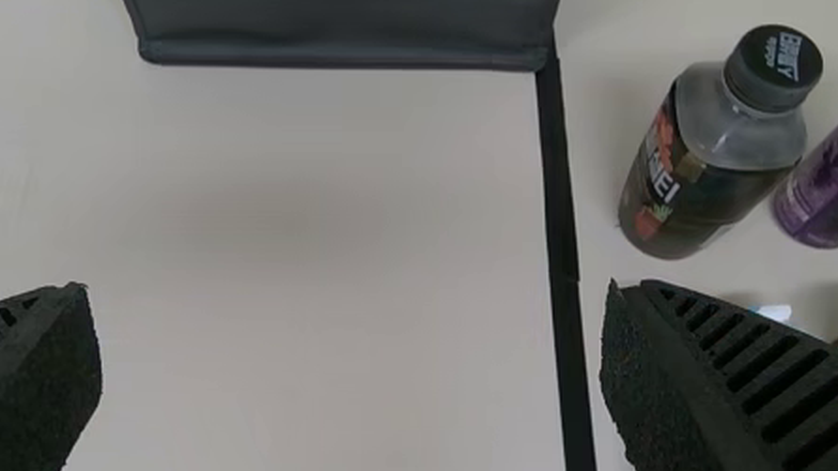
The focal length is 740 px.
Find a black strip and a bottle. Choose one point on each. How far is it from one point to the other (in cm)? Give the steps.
Black strip: at (555, 145), depth ≈ 52.1 cm
Bottle: at (726, 139), depth ≈ 37.2 cm
Offset across the image ≈ 6.0 cm
Depth offset = 52.1 - 37.2 = 14.9 cm
Distance = √(offset across the image² + depth offset²) = √(6.0² + 14.9²) = 16.1 cm
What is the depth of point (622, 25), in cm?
56.9
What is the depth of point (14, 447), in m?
0.087
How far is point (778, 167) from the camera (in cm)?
38.0
